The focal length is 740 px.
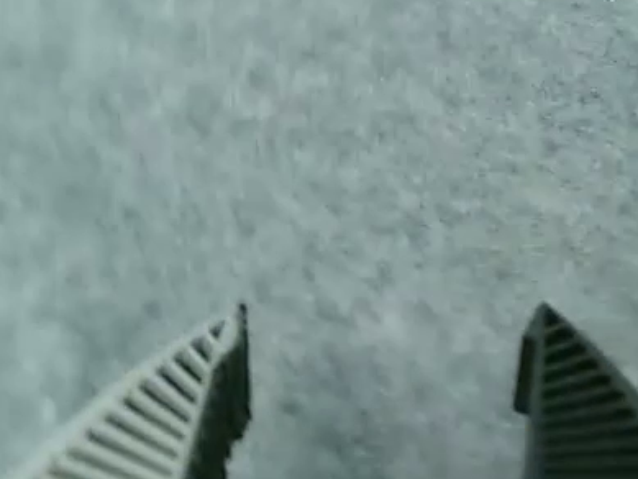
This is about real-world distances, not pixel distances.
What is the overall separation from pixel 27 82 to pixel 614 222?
17.5cm

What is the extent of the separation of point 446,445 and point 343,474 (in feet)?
0.088

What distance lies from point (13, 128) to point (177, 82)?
0.047m

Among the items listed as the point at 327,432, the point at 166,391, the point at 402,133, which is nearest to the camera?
the point at 166,391

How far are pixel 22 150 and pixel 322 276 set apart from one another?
0.291 feet

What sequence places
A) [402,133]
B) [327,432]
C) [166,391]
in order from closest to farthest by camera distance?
[166,391], [327,432], [402,133]

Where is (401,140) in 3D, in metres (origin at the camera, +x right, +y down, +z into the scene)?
(0.025, -0.030, 0.220)

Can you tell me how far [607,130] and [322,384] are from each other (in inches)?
4.85

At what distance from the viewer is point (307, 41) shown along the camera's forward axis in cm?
23.1

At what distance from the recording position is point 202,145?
210 mm

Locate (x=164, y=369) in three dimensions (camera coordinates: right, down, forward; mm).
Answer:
(-22, 18, 105)

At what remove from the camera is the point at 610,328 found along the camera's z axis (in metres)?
0.202

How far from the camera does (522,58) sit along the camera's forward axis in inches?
9.47

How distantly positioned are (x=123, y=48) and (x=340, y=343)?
11.0 cm

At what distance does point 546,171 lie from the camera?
222 millimetres

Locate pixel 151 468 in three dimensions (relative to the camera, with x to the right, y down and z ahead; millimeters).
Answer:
(-20, 27, 89)

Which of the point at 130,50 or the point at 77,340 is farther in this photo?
the point at 130,50

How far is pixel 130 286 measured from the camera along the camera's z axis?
0.190 meters

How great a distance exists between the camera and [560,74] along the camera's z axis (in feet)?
0.787

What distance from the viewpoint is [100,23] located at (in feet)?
0.736

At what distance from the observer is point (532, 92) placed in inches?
9.22

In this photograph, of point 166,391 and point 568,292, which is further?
point 568,292
